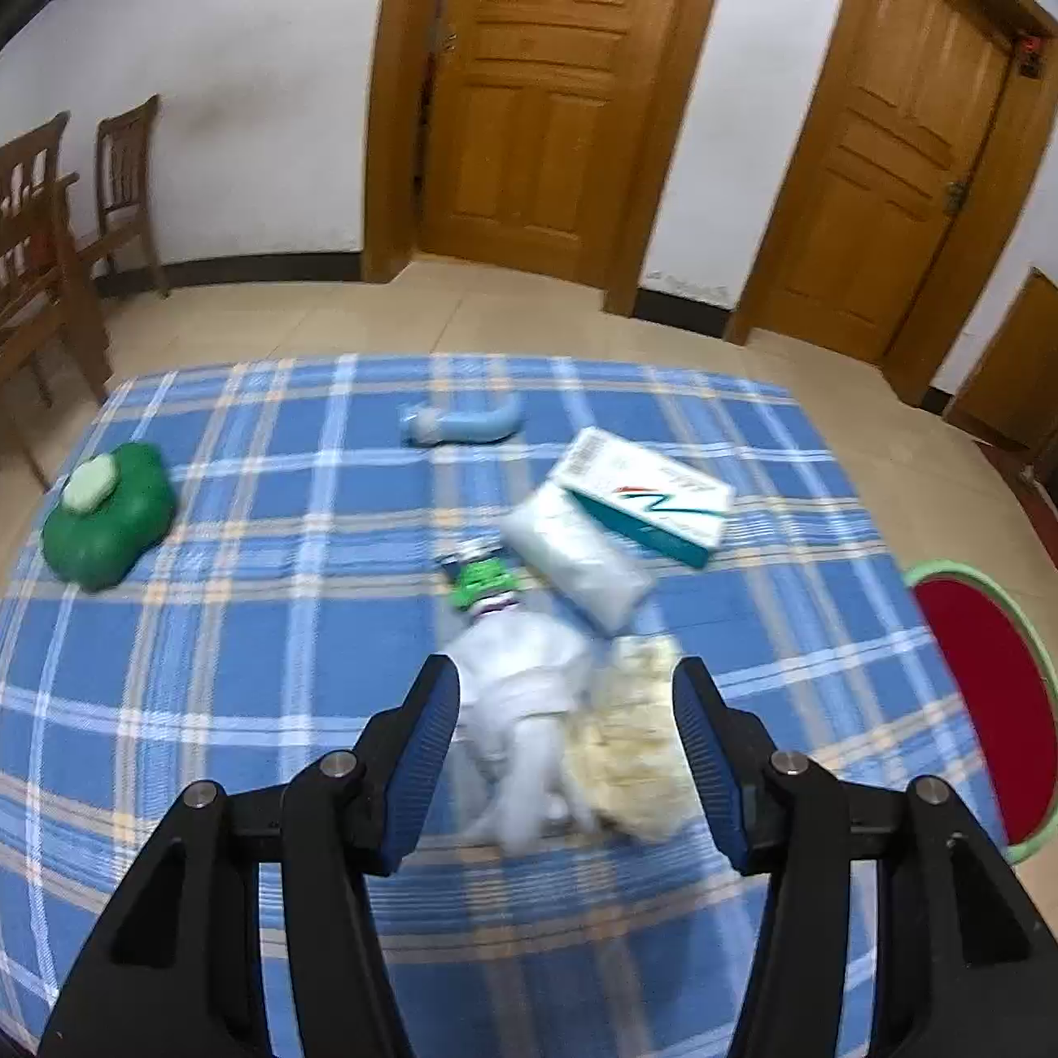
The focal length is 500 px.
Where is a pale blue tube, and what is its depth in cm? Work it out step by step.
Location: (426, 427)
Edges: (401, 429), (523, 416)
Size in the image = sqrt((523 - 401)^2 + (429 - 416)^2) = 123 px
Actual size ≈ 6.9 cm
Depth = focal length * actual size / size in the image = 500 * 6.9 / 123 = 28.0 cm
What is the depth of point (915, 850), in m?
0.050
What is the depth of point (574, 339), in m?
1.461
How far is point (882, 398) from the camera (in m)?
1.720
